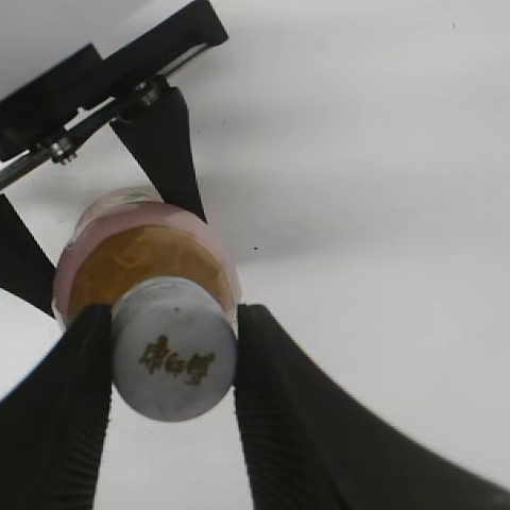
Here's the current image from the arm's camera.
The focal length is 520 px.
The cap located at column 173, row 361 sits 11.1 centimetres from the camera.
